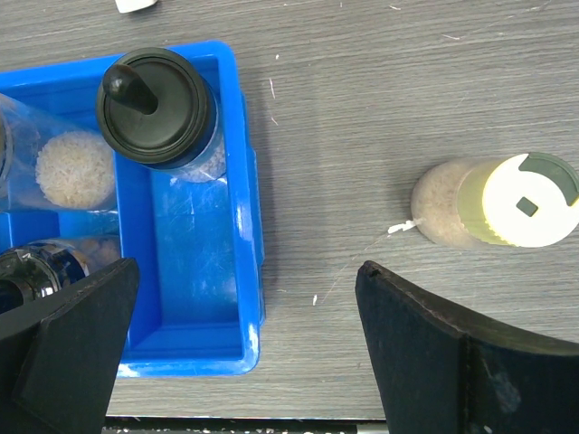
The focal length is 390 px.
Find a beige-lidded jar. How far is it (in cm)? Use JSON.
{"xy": [505, 201], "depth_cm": 19.0}
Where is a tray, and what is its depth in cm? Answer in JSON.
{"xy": [187, 223], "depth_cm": 31.7}
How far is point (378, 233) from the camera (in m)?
0.302
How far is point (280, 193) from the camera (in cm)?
31.2
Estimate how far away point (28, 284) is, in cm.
21.1
